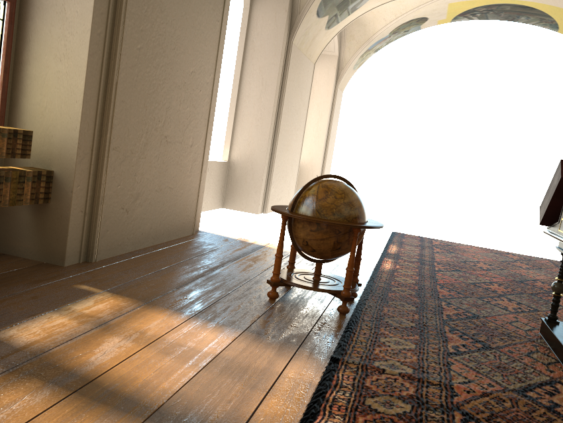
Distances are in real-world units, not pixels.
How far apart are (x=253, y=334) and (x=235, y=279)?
1.99m

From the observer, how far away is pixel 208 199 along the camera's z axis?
43.5 feet

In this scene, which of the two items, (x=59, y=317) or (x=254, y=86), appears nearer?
(x=59, y=317)

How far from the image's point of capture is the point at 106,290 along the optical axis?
230 inches

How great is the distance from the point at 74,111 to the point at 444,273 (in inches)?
249

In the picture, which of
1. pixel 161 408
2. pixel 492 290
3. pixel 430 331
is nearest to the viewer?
pixel 161 408

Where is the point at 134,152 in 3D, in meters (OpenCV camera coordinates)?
(-1.85, -0.74, 7.41)

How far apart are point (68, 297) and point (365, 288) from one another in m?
3.76

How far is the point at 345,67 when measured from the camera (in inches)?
843

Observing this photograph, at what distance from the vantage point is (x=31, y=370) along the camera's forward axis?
148 inches

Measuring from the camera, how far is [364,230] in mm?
6471

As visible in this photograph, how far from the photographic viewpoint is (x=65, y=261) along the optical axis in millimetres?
6487

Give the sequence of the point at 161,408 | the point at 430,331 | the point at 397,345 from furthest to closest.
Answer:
the point at 430,331 > the point at 397,345 > the point at 161,408

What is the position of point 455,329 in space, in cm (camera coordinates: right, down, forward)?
(185, 125, 627)

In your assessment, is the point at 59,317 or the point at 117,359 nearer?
the point at 117,359

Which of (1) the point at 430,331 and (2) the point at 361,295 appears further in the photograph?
(2) the point at 361,295

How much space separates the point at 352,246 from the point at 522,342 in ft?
6.70

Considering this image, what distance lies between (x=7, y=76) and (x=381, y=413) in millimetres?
5151

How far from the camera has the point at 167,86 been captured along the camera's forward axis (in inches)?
315

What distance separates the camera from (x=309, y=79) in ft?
55.0

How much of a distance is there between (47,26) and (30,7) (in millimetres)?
291

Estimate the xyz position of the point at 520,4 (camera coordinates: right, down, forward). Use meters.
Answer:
(7.89, -6.82, 19.41)

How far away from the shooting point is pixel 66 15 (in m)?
6.26
